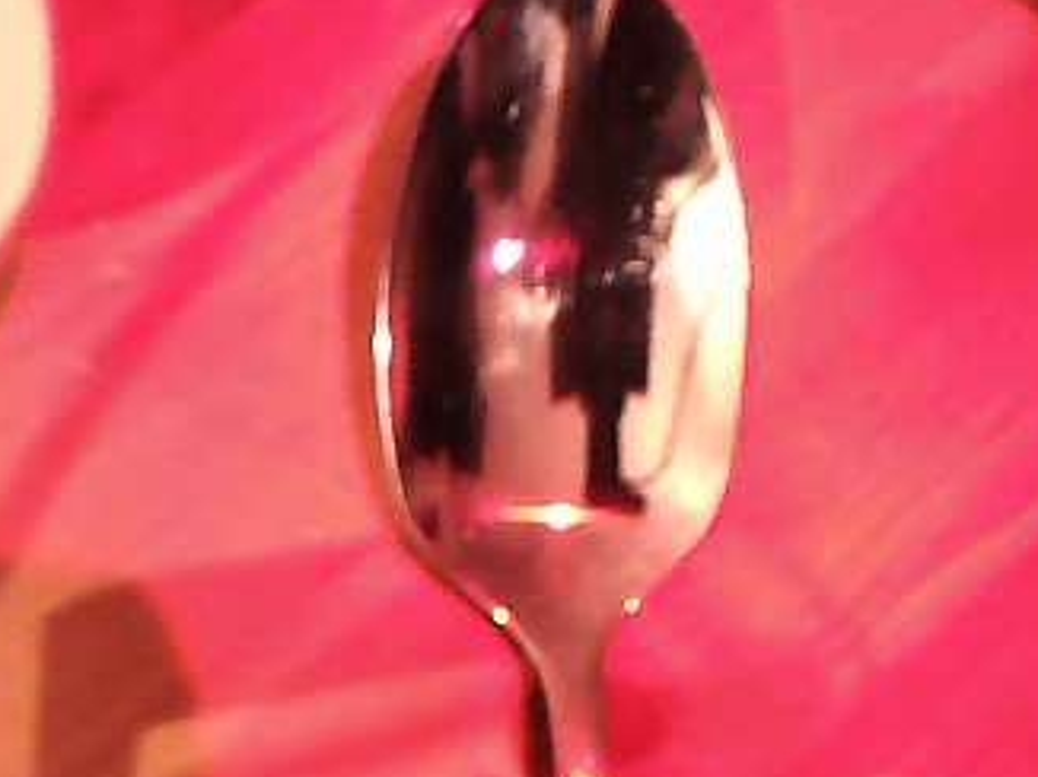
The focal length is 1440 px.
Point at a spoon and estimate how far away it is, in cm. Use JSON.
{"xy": [561, 307], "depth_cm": 13.8}
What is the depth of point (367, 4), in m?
0.147
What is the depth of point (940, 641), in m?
0.165
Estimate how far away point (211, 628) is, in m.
0.146
